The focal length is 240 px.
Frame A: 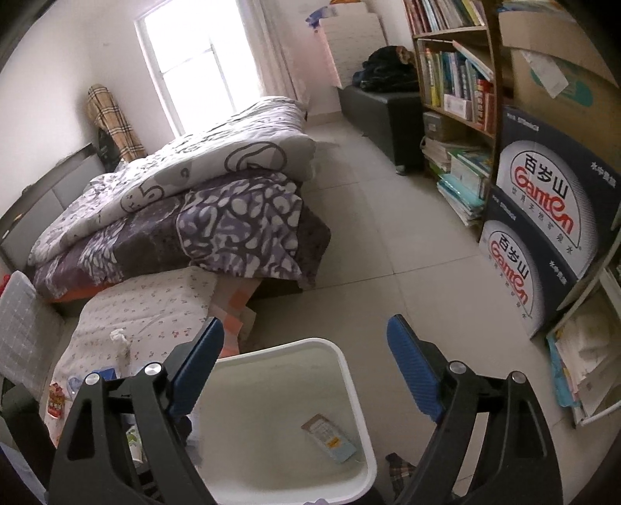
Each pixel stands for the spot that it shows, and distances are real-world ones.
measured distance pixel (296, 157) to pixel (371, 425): 63.1 cm
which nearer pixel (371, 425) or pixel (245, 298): pixel (371, 425)
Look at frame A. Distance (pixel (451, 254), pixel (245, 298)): 62.8 cm
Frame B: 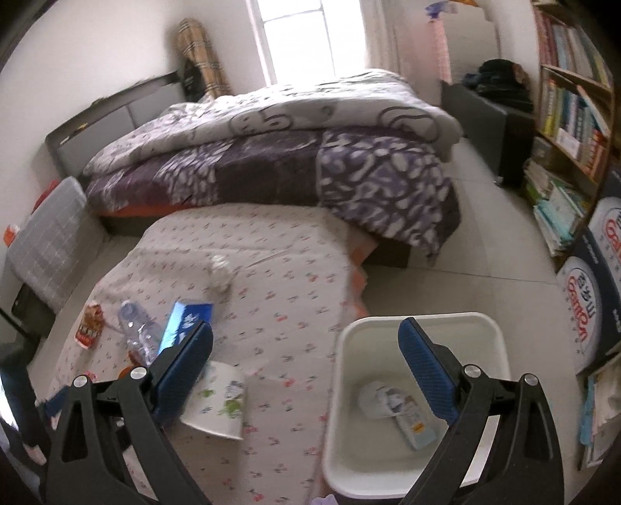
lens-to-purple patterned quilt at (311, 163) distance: 46.2 cm
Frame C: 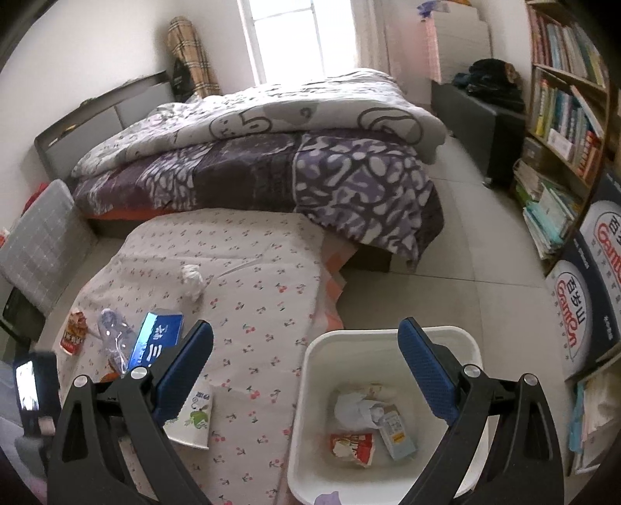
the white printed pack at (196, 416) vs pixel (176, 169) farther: pixel (176, 169)
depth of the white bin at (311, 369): 26.0 cm
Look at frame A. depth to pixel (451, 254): 65.7 cm
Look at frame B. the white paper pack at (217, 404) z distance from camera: 19.6 cm
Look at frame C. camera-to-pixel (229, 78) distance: 202.9 cm
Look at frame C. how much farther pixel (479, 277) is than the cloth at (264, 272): 21.7 cm
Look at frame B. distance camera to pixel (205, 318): 26.9 cm
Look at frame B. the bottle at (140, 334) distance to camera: 26.5 cm
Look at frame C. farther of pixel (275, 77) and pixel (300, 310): pixel (275, 77)
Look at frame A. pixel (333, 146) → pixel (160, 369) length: 168.8 cm
